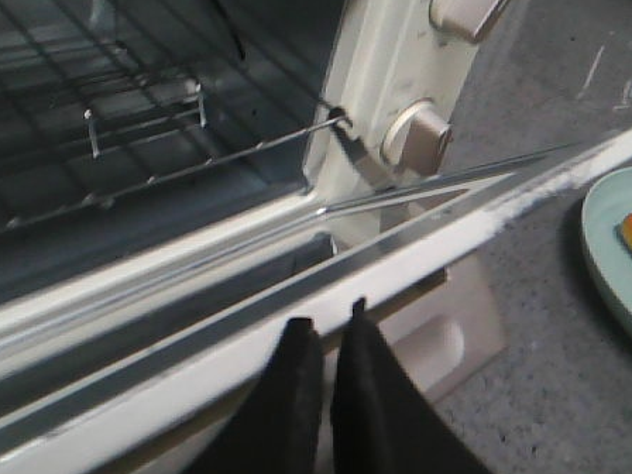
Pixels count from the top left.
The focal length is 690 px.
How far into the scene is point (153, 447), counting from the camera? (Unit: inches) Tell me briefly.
I'd estimate 5.3 in.
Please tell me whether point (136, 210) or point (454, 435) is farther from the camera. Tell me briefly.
The farther one is point (136, 210).
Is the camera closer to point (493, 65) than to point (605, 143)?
no
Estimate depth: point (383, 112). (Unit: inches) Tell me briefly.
I'd say 12.0 in.
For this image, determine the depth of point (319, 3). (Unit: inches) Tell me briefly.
11.4 in.
